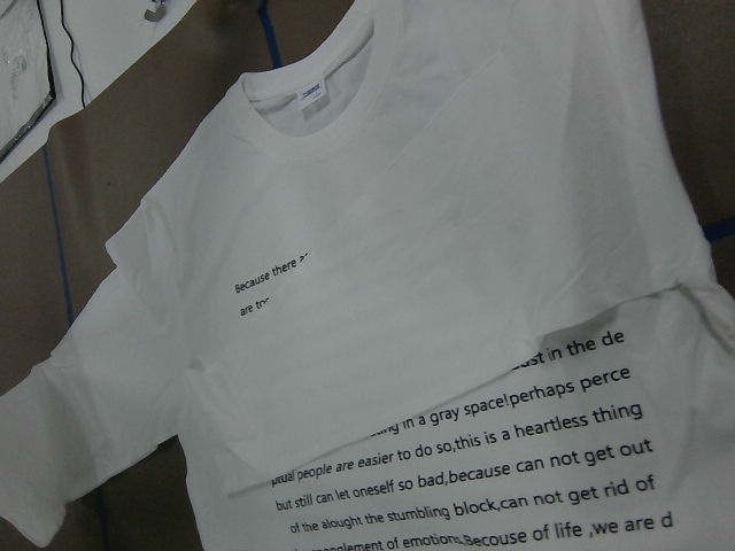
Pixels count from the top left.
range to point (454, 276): 39.9 cm
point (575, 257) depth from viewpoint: 35.2 cm
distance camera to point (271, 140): 50.2 cm
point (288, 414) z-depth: 47.6 cm
